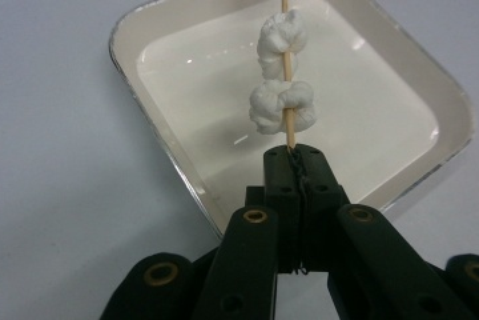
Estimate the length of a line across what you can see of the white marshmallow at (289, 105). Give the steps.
True span ≈ 2.0 cm
Opposite edges: (250, 109), (312, 103)
Span in pixels = sqrt((312 - 250)^2 + (109 - 103)^2) = 62 px
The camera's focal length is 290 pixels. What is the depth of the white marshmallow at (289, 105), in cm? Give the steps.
Depth = focal length * true span / span in pixels = 290 * 2.0 / 62 = 9.4 cm
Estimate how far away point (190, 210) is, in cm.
13.0
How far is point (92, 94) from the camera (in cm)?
14.7
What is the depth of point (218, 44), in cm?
16.9
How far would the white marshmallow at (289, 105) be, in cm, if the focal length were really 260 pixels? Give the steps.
Depth = focal length * true span / span in pixels = 260 * 2.0 / 62 = 8.4 cm
